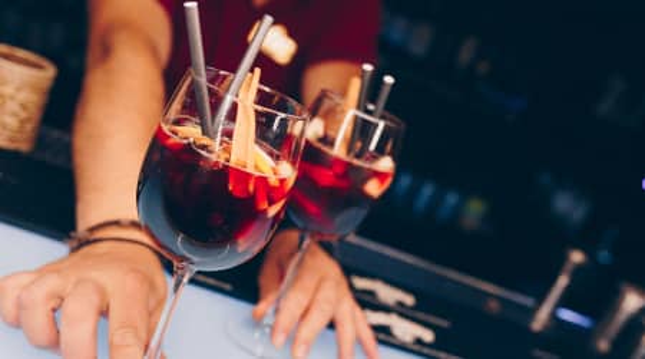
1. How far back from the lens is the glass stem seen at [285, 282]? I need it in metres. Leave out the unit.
0.801
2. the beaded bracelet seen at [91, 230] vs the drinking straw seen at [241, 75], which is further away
beaded bracelet
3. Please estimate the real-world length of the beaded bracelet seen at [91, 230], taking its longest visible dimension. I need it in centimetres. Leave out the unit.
6.9
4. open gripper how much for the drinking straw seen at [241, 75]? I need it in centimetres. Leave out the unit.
0.6
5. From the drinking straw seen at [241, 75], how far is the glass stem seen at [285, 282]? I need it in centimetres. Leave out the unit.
23.2
